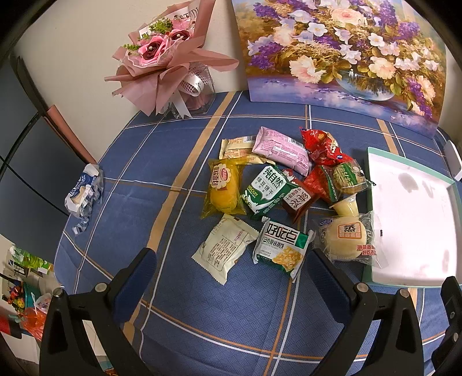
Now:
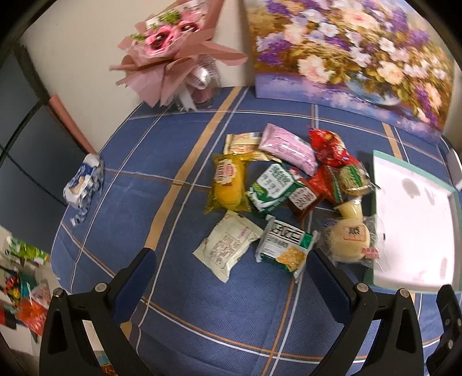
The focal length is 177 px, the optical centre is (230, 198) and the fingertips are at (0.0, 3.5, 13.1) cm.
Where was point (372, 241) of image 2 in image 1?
[369, 238]
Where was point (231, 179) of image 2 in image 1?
[226, 183]
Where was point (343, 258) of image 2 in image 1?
[339, 256]
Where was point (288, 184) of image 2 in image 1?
[281, 185]
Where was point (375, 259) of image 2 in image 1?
[372, 255]
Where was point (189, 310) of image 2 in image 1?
[190, 312]
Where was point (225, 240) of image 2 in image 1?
[222, 243]
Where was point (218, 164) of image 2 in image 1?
[213, 169]
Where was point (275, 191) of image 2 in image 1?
[269, 192]
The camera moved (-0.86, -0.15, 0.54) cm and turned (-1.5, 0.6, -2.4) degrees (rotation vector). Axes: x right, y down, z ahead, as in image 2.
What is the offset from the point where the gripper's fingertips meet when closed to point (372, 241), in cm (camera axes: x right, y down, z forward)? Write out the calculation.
Match in image 1: (369, 238)
Lens distortion: too large to triangulate
Depth by eye ≈ 15.2 cm
Right of the camera ≈ 16.6 cm
Down from the camera ≈ 5.0 cm
Offset = (right, down, depth) − fingertips = (16.6, 5.0, 15.2) − (0.0, 3.5, 13.1) = (16.6, 1.5, 2.1) cm
Would the fingertips close on that exact spot? no
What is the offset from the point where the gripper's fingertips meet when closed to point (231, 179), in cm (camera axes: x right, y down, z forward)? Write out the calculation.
Match in image 1: (226, 183)
Lens distortion: small
With the camera's turn undone = (226, 183) rotated by (1.5, -0.6, 2.4) degrees = (225, 178)
Disparity in x = 225 − 231 = -6 px, too small to triangulate
Depth by eye ≈ 24.1 cm
Right of the camera = (x − centre x) × depth / focal length = (231 − 230) × 24.1 / 177 = 0.1 cm
Down from the camera = (y − centre y) × depth / focal length = (179 − 198) × 24.1 / 177 = -2.6 cm
Offset = (right, down, depth) − fingertips = (0.1, -2.6, 24.1) − (0.0, 3.5, 13.1) = (0.1, -6.1, 11.0) cm
Would the fingertips close on that exact spot? no
